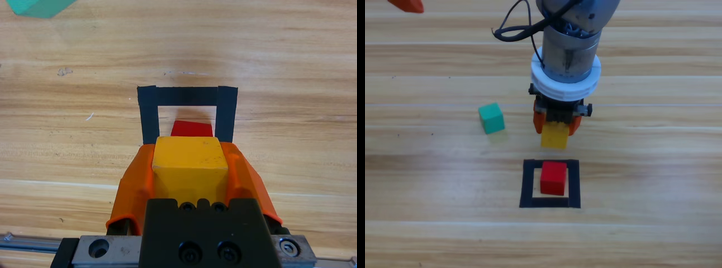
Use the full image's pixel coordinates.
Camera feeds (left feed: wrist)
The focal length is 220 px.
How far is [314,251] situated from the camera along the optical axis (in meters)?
0.307

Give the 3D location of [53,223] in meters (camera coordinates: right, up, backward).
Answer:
(-0.193, -0.131, -0.333)

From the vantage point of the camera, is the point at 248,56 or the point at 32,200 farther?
the point at 32,200

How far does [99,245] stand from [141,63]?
0.584 ft

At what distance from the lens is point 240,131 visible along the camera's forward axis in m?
0.237

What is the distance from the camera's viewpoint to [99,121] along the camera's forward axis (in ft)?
0.815

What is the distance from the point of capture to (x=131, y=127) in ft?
0.813

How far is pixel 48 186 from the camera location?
0.300m

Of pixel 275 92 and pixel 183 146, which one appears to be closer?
pixel 183 146

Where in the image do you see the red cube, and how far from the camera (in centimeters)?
(192, 128), 22.8 centimeters

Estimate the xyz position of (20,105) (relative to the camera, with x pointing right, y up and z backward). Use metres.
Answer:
(-0.182, 0.038, -0.249)

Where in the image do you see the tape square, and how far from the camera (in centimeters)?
(147, 114), 23.9 centimeters

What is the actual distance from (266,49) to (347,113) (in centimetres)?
10.7

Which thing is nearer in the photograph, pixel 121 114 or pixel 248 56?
pixel 248 56

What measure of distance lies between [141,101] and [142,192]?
0.150 metres

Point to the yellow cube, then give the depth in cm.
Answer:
(190, 162), 11.8 cm

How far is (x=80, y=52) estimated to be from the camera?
0.216 metres

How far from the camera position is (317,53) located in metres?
0.197

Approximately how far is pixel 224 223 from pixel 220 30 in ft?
0.582

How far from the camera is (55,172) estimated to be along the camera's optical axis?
288 mm
